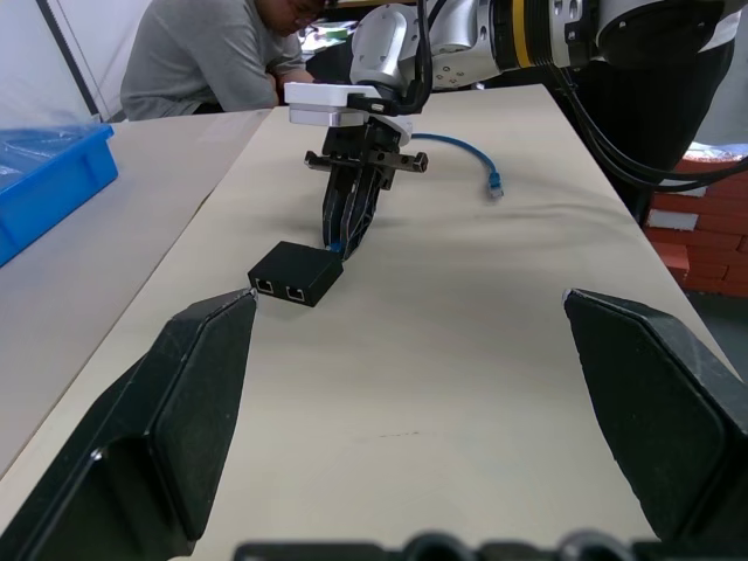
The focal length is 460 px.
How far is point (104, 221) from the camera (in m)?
0.459
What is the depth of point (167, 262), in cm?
38.3
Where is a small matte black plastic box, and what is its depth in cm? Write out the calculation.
Position in the image: (297, 274)
Opposite edges: (257, 263), (333, 282)
Size in the image = sqrt((333 - 257)^2 + (282 - 263)^2) = 78 px
Real size: about 5.8 cm
Distance from the camera = focal length * real size / size in the image = 460 * 5.8 / 78 = 34.2 cm
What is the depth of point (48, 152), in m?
0.501
